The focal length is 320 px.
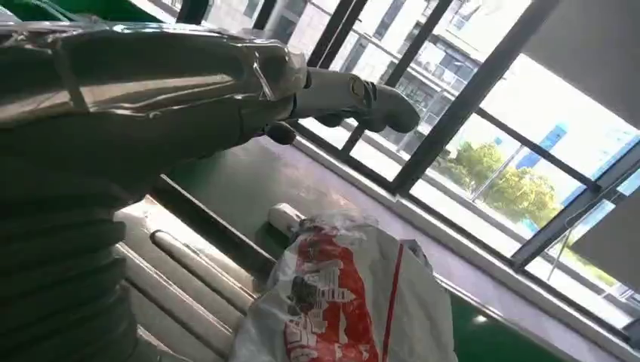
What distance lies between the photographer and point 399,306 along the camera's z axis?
0.257 metres

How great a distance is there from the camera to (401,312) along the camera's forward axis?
25.5cm
